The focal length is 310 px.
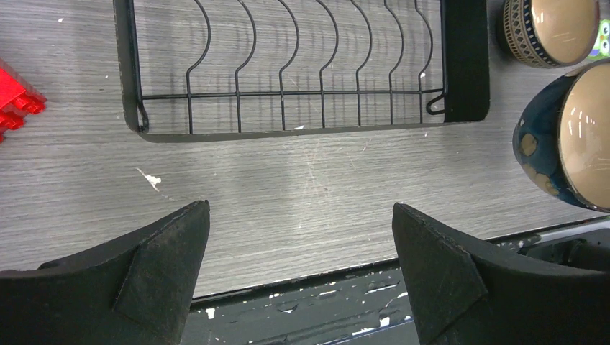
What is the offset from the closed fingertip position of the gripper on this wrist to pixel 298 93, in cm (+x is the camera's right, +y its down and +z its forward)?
(-0.3, -8.4, 10.4)

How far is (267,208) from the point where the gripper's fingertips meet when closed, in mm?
129

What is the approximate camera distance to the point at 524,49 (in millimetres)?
324

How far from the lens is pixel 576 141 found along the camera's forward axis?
0.24 m

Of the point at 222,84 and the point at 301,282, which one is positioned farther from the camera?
the point at 301,282

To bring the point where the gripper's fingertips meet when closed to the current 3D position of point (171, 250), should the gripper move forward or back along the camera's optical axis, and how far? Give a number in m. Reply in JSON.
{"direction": "back", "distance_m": 0.041}

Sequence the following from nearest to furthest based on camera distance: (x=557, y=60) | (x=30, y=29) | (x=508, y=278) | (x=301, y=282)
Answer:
(x=508, y=278) → (x=30, y=29) → (x=301, y=282) → (x=557, y=60)

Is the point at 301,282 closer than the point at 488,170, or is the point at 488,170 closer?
the point at 301,282

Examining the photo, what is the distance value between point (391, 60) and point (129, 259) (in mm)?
302

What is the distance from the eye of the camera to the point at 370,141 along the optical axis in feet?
1.01

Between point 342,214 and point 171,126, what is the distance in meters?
0.17

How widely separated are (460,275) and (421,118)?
0.818 feet

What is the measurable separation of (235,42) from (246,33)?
0.041ft

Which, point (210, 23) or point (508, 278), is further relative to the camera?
point (210, 23)

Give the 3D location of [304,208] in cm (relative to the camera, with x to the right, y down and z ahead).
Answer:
(0.0, 3.2, 28.7)

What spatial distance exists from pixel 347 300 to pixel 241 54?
0.25 m

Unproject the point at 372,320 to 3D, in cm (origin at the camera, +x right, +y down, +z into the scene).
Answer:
(6.9, 15.0, 31.6)

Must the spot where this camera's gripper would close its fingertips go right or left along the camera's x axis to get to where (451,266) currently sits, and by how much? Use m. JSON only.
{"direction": "right", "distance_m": 0.045}

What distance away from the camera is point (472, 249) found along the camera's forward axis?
0.09m

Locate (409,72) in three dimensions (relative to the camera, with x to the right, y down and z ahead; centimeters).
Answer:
(10.9, -10.6, 32.3)

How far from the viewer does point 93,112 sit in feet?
0.74

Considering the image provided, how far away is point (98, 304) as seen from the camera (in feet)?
0.23

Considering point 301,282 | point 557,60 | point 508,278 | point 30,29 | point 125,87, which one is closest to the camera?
point 508,278

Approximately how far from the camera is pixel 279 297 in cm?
28.0

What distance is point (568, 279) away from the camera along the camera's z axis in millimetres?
52

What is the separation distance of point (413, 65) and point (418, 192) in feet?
0.44

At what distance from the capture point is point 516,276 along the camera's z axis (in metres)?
0.06
